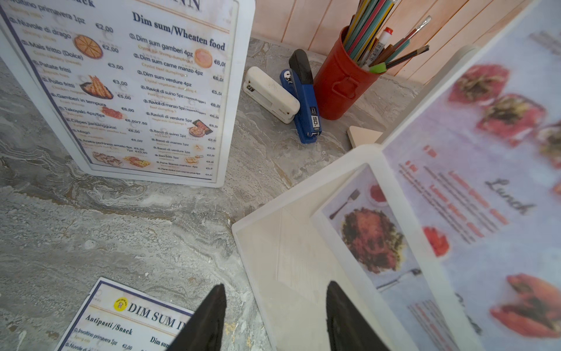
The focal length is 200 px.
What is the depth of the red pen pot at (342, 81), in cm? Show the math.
Physical size ~ 8.1 cm
Opposite edges: (324, 61), (360, 96)
Size in pixels = sqrt((360 - 324)**2 + (96 - 61)**2) = 50 px
Distance = focal length * physical size / size in pixels = 200 * 8.1 / 50 = 32.4 cm
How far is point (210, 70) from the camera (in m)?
0.16
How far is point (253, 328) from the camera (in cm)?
25.1
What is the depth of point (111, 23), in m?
0.13
